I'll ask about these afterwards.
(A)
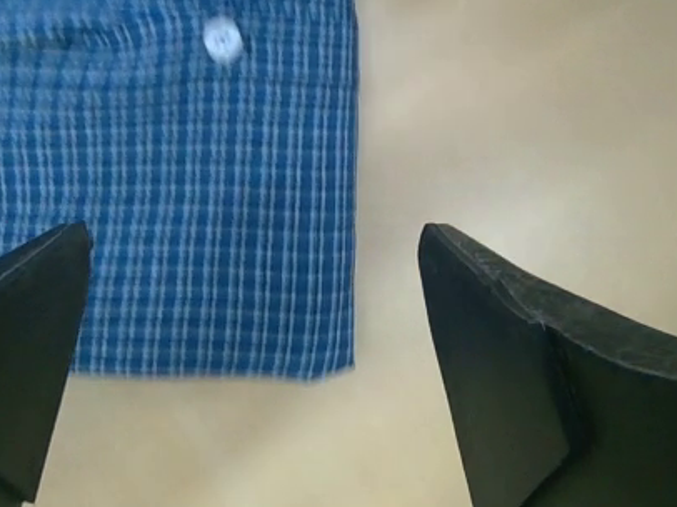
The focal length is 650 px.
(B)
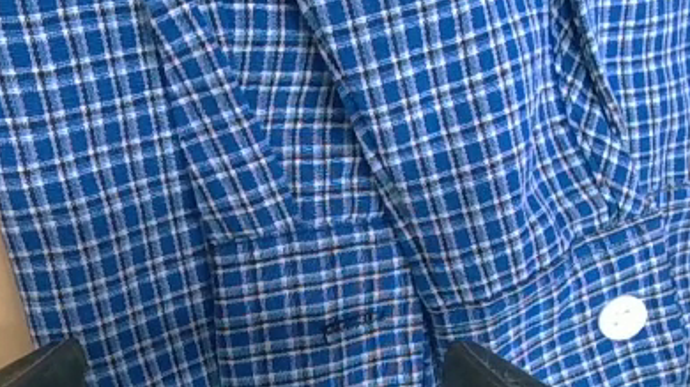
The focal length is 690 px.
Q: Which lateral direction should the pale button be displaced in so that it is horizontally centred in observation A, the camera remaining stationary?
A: Right
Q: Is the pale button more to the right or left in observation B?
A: Right
